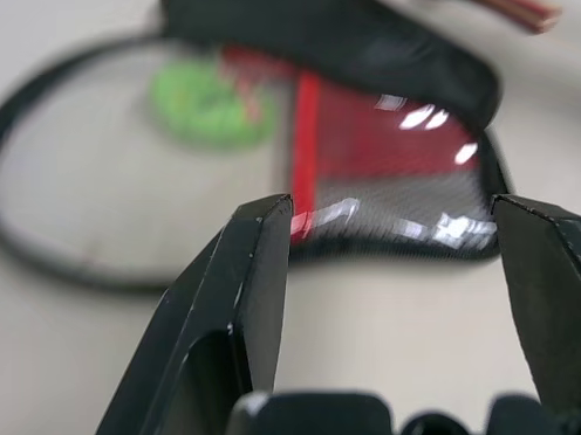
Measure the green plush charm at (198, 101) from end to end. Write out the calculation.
Physical size ≈ 7.0 cm
Edges: (156, 76), (261, 138)
Apparent size = √((261 − 156)² + (138 − 76)²) = 122 px
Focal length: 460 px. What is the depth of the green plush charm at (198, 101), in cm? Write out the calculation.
Distance from the camera = focal length × physical size ÷ apparent size = 460 × 7.0 ÷ 122 = 26.4 cm
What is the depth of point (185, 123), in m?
0.24
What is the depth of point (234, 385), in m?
0.06
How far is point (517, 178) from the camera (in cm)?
27.6
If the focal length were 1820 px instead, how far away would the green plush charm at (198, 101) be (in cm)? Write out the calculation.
Distance from the camera = focal length × physical size ÷ apparent size = 1820 × 7.0 ÷ 122 = 104.4 cm
